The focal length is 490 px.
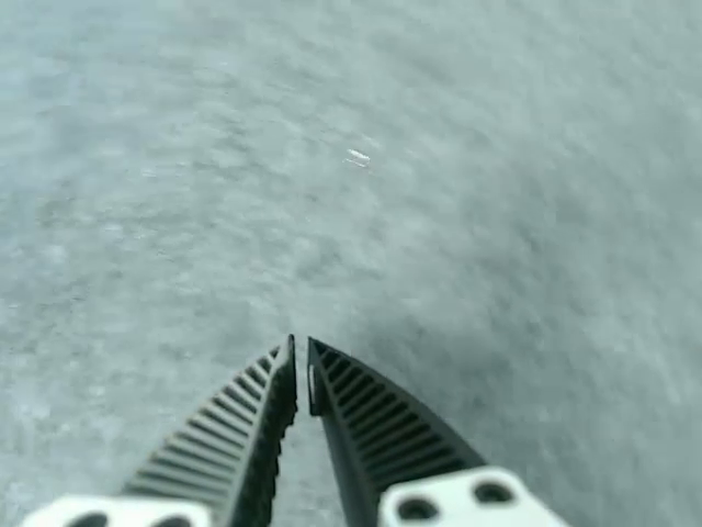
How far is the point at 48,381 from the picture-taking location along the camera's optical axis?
172 mm

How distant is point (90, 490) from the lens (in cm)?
16.4

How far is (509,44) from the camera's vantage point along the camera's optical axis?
222mm

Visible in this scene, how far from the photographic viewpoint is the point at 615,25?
230 mm

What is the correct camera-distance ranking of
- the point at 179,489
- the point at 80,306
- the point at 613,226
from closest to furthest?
the point at 179,489, the point at 80,306, the point at 613,226

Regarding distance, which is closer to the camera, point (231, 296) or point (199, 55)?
point (231, 296)

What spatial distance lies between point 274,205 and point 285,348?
3.39 inches

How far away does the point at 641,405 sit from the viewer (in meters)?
0.186

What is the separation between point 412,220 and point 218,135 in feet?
0.280

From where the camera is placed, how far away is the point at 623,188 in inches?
8.17

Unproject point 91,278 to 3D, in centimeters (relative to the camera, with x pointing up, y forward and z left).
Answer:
(-0.6, 18.3, 9.5)

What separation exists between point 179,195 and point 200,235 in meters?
0.018

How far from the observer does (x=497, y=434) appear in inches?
7.02

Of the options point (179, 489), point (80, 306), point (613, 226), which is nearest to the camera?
point (179, 489)

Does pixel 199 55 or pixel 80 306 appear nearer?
pixel 80 306

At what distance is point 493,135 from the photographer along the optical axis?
209 millimetres

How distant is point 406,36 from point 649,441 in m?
0.189

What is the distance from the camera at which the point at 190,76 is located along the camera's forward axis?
207 mm

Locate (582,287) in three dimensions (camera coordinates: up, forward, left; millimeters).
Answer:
(-9, 195, -92)

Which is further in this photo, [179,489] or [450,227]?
[450,227]

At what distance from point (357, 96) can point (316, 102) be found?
0.057 feet

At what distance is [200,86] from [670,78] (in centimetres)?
20.9

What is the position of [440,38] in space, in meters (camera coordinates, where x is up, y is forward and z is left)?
(0.099, 0.220, -0.040)
